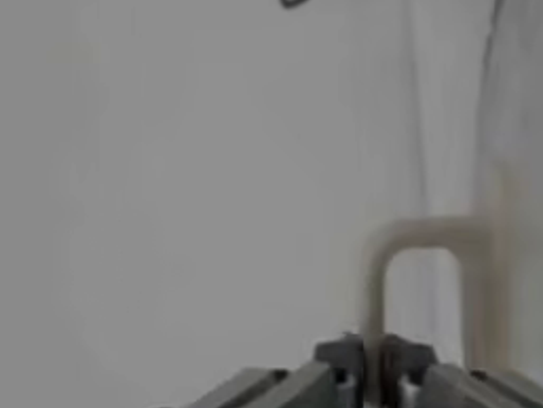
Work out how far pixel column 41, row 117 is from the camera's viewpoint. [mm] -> The camera is 619 mm from pixel column 41, row 117.
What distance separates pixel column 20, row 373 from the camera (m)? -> It's about 0.62 m away.
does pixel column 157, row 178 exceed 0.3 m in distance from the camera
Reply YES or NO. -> YES
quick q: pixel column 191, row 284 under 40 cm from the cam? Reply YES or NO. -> NO
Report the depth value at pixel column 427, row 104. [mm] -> Pixel column 427, row 104 sits about 586 mm away.
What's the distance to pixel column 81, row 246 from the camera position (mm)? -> 623 mm or so.
